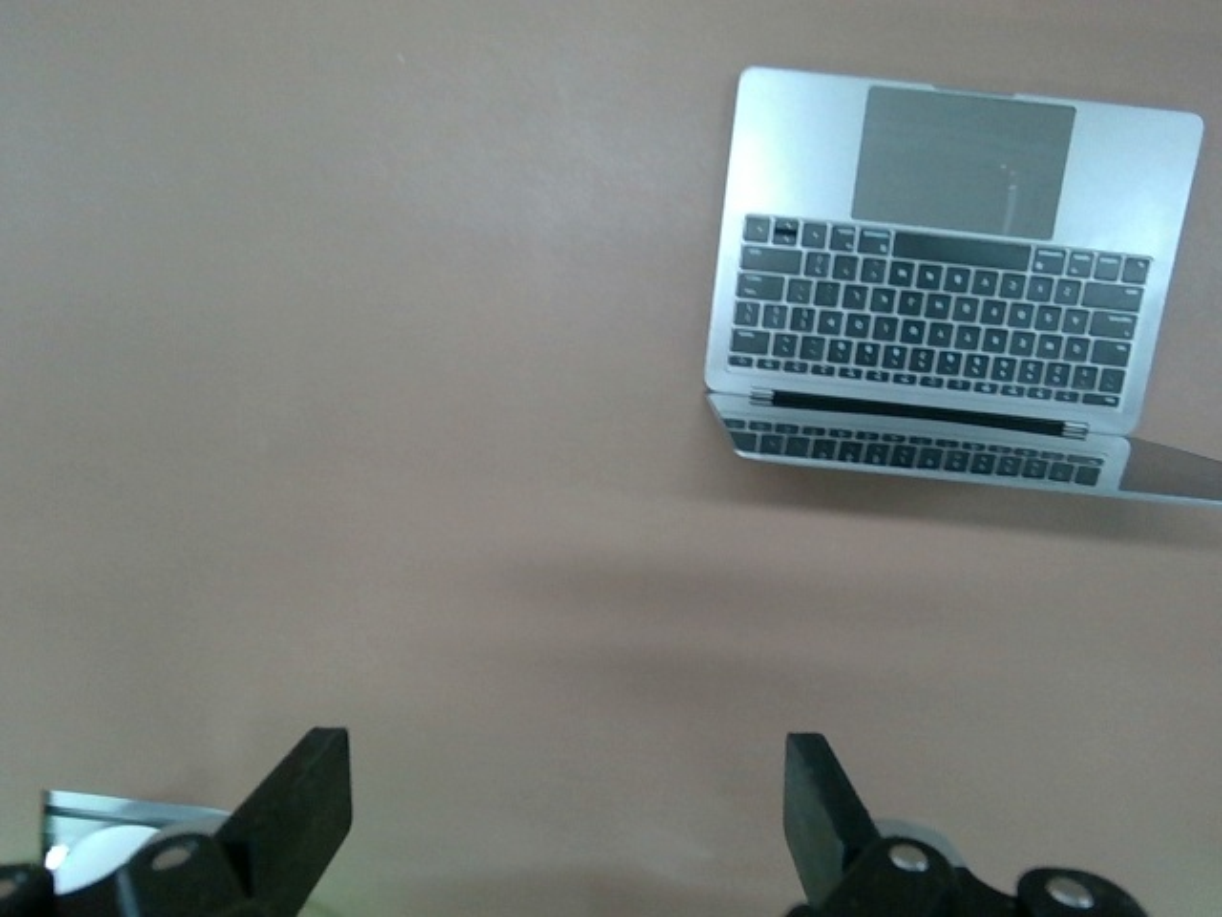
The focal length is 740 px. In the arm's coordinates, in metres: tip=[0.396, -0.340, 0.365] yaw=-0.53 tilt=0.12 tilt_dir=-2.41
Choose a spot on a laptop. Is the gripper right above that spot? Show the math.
Laptop: at (948, 258)
Where the gripper would land: (621, 450)
Offset right in the image ≈ 0.221 m
Offset up in the image ≈ 0.127 m
Image right, in the arm's axes = (cos(yaw), sin(yaw)) = (cos(-0.53), sin(-0.53)) = (0.863, -0.506)
Image up, in the arm's axes = (-sin(yaw), cos(yaw)) = (0.506, 0.863)
Move = offset right · image right + offset up · image up = 0.221 · (0.863, -0.506) + 0.127 · (0.506, 0.863) = (0.255, -0.002) m
Target = tip + move = (0.396, -0.340) + (0.255, -0.002) = (0.651, -0.342) m
Distance to move = √(0.255² + (-0.002)²) = 0.255 m
Lined up (within 0.02 m)? 0.255 ≥ 0.02, so no
